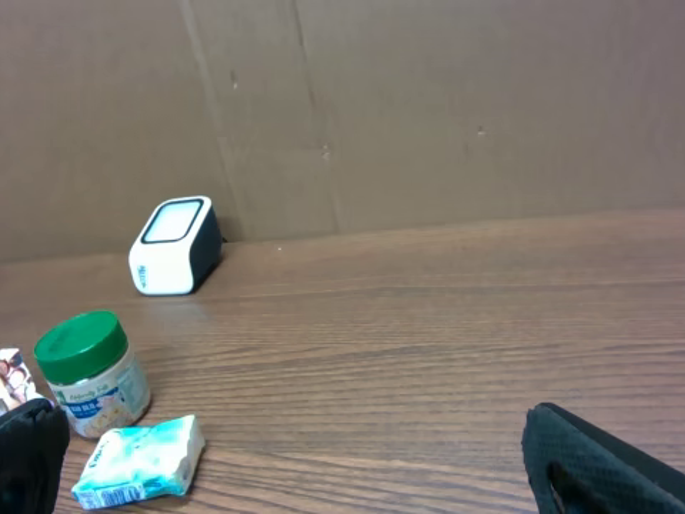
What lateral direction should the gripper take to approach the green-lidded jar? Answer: left
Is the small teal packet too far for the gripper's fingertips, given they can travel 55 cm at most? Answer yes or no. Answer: no
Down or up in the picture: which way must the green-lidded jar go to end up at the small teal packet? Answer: down
